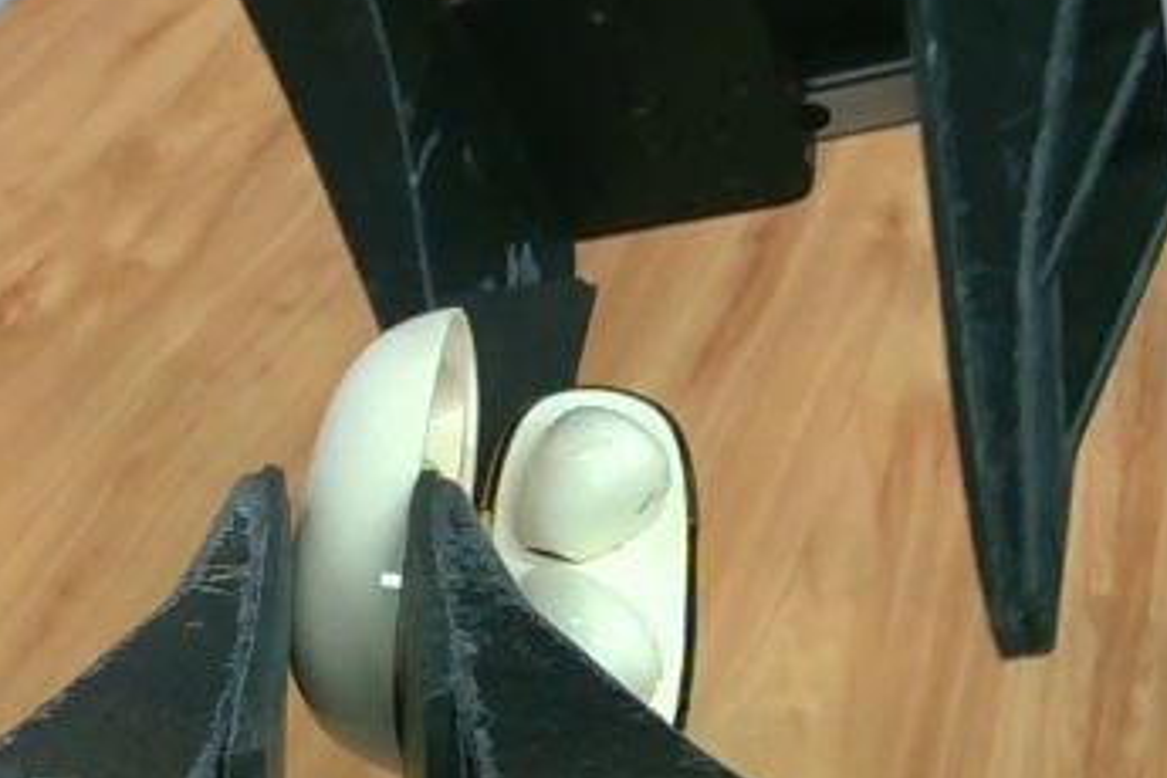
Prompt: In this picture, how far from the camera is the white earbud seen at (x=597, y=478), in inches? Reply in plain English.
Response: The camera is 6.1 in from the white earbud seen at (x=597, y=478).

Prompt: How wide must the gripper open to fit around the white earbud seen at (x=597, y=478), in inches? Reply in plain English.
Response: I'd say 0.6 in.

